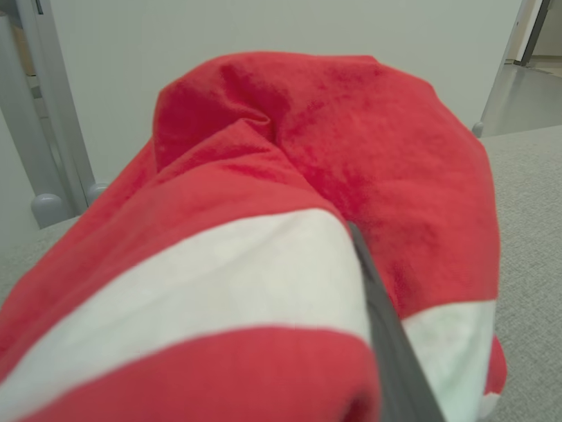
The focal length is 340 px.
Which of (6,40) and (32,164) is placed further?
(32,164)

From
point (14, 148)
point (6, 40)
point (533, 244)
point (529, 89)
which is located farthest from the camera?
point (529, 89)

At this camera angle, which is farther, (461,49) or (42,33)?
(461,49)

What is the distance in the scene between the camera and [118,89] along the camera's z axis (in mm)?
479

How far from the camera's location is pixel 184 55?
19.34 inches

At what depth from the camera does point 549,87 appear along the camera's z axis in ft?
8.111

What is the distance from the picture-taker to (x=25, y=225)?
0.520 metres

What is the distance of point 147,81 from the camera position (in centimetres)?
48.9

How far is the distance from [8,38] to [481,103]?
97.1 centimetres

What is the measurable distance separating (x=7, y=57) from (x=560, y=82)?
3.676m

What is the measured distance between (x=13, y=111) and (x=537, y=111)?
2486mm

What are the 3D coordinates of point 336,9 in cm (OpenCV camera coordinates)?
(9.2, -33.7, 54.9)

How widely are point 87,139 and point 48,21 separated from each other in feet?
0.491

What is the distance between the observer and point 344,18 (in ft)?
1.842

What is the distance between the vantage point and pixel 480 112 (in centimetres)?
87.2

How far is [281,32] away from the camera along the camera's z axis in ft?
1.743

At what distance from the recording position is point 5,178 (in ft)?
1.565

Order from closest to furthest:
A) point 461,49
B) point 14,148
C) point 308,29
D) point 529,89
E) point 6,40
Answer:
point 6,40, point 14,148, point 308,29, point 461,49, point 529,89

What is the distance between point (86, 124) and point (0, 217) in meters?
0.177

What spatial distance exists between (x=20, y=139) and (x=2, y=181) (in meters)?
0.064

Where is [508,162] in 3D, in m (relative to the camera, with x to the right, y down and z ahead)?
(0.254, -0.054, 0.352)

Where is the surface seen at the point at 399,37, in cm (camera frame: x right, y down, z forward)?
(23.1, -33.8, 63.1)
